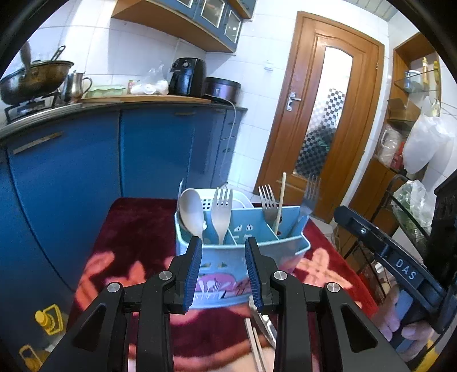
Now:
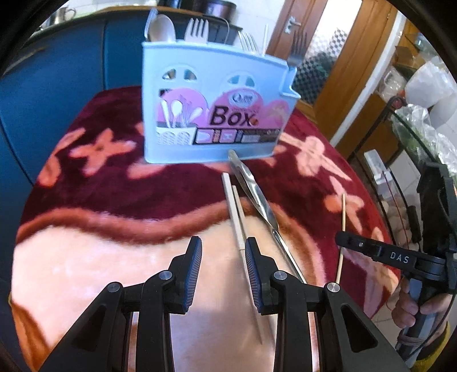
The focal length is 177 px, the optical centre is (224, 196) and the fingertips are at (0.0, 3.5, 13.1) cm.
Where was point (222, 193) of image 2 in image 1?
[245, 334]
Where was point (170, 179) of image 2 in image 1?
[203, 325]
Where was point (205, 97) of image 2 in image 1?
[234, 276]
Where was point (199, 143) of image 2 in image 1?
[226, 297]
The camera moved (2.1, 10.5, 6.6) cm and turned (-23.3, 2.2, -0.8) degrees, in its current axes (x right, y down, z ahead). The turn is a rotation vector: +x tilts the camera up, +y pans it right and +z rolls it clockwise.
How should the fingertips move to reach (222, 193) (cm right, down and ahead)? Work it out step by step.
In image 1: (245, 334)
Lens distortion: too large to triangulate
Estimated depth ~ 18.9 cm
Right of the camera = (x - centre x) * depth / focal length = (222 - 224) * 18.9 / 177 = -0.2 cm
Down from the camera = (y - centre y) * depth / focal length = (193 - 196) * 18.9 / 177 = -0.3 cm
From the fingertips = (right, down, depth) - fingertips = (-0.2, -0.3, 18.9) - (0.0, 3.5, 13.1) = (-0.2, -3.8, 5.8) cm
Would the fingertips close on that exact spot? no
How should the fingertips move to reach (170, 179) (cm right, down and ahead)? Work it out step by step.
In image 1: (203, 325)
Lens distortion: too large to triangulate
Estimated depth ~ 18.6 cm
Right of the camera ~ -6.0 cm
Down from the camera ~ -1.8 cm
From the fingertips = (right, down, depth) - fingertips = (-6.0, -1.8, 18.6) - (0.0, 3.5, 13.1) = (-6.0, -5.3, 5.5) cm
Would the fingertips close on that exact spot? no
